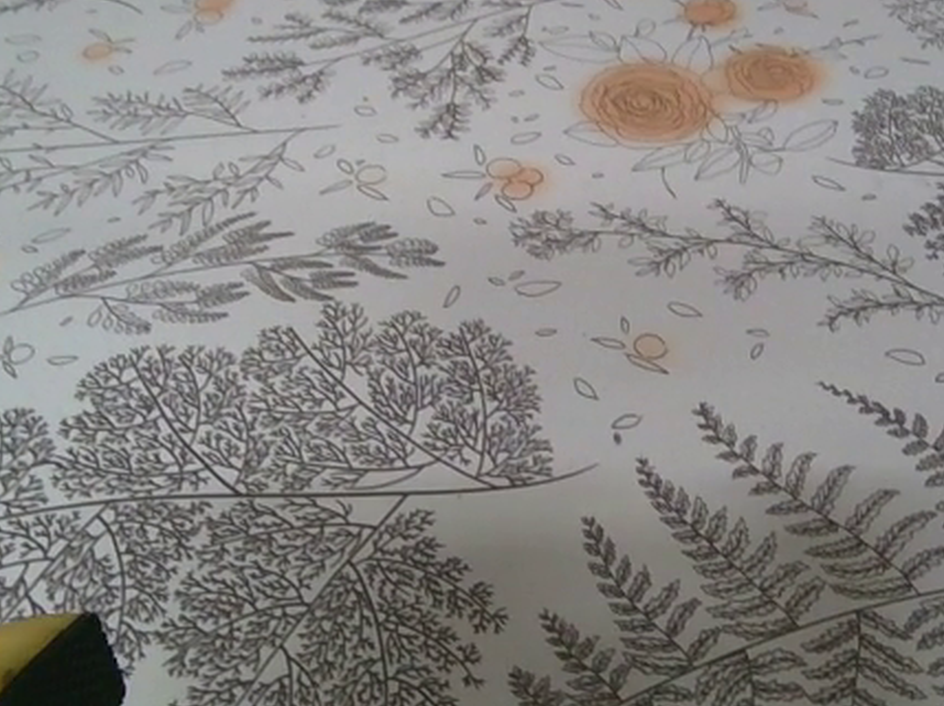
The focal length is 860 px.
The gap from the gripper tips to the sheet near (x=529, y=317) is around 12 centimetres.
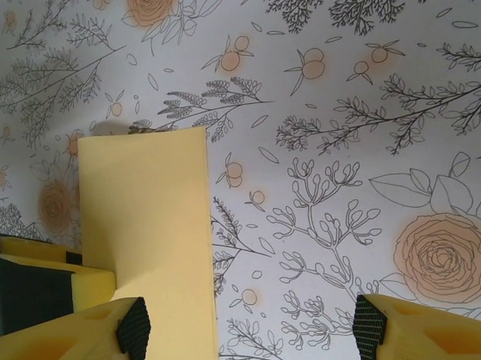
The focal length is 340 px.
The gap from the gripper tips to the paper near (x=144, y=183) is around 14 centimetres.
